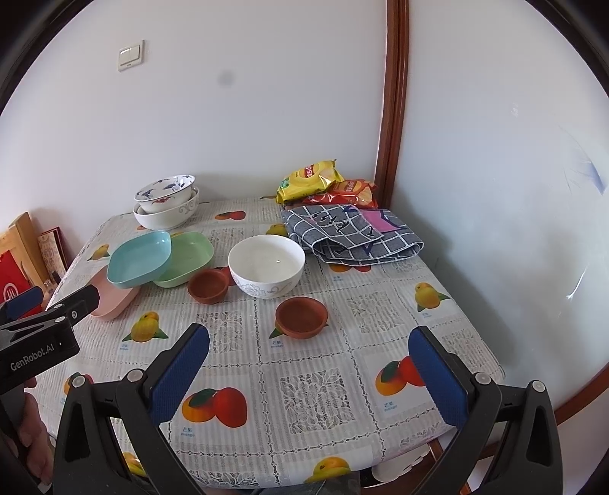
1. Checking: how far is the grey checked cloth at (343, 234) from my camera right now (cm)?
That's 49.1 cm.
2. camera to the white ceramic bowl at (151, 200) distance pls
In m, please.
Somewhere near 0.450 m.
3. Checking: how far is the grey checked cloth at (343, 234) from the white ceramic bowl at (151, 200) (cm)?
It's about 45.5 cm.
